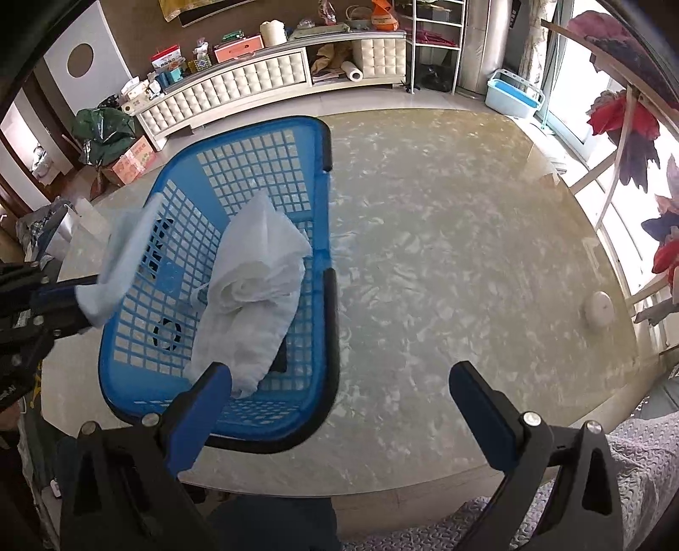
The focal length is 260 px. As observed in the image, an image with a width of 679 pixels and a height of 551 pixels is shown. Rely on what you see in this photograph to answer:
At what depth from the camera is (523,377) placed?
0.23 meters

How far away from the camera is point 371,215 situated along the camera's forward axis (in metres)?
0.32

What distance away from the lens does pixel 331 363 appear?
115 millimetres

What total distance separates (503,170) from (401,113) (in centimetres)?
23.9

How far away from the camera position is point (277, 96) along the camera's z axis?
123.2 cm

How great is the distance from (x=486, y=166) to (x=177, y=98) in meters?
1.67

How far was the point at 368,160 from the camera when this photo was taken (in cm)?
37.1

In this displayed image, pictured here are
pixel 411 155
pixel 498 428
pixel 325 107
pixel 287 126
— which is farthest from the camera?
pixel 325 107

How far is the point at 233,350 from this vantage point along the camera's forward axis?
22.4 centimetres

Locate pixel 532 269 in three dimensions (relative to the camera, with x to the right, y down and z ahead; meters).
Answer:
(0.260, -0.027, 0.282)

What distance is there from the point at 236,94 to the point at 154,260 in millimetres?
1546

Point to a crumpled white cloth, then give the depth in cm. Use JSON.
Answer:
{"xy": [255, 293], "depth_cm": 22.6}

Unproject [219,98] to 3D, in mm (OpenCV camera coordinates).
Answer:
(-739, -1151, 1128)

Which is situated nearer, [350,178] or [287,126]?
[287,126]

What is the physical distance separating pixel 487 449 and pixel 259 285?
0.689ft

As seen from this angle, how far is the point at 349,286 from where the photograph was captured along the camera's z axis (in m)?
0.28

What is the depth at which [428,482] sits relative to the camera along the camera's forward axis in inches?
7.49

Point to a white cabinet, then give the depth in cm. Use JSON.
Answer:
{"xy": [238, 93], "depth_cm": 114.1}

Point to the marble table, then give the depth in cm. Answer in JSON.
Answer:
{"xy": [446, 254], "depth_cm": 29.7}

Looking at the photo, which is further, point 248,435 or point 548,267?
point 548,267
